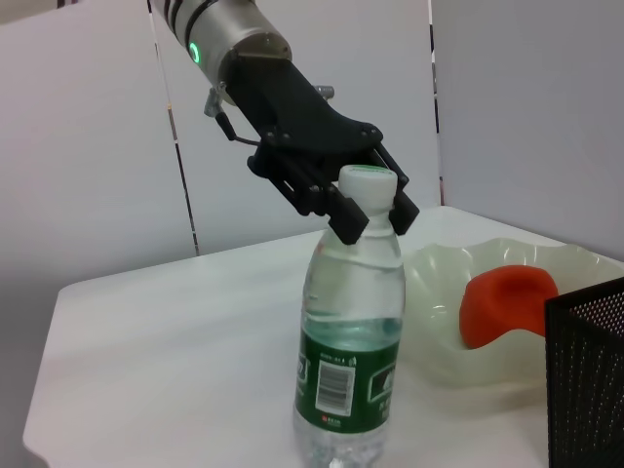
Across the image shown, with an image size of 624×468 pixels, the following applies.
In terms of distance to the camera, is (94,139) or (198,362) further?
(94,139)

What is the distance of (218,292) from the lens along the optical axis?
2.341 ft

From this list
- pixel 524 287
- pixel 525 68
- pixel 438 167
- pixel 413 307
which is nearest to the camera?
pixel 524 287

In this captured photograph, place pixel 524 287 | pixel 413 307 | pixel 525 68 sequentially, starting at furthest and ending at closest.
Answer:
pixel 525 68 → pixel 413 307 → pixel 524 287

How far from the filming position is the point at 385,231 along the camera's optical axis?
0.327m

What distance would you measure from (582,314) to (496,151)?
0.531 m

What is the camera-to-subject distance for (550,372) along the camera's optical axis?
0.319 meters

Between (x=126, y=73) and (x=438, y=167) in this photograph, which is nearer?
(x=126, y=73)

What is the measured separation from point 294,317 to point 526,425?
0.910ft

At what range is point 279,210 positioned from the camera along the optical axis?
2.994 feet

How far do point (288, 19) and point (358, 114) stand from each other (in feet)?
0.563

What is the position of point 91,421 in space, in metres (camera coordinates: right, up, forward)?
(-0.177, -0.145, 0.466)

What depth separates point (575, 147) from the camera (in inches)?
26.87

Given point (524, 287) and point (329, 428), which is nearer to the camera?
point (329, 428)

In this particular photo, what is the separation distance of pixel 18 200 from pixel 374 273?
64.5 centimetres

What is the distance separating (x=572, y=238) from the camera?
0.717 metres

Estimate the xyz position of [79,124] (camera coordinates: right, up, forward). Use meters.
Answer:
(-0.322, 0.150, 0.802)

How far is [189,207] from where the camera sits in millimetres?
877

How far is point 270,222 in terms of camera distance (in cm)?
91.4

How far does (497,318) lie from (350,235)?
0.203 meters

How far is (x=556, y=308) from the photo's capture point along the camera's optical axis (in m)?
0.301

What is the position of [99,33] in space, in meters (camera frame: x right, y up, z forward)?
(-0.285, 0.264, 0.778)

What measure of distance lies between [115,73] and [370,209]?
1.965 feet
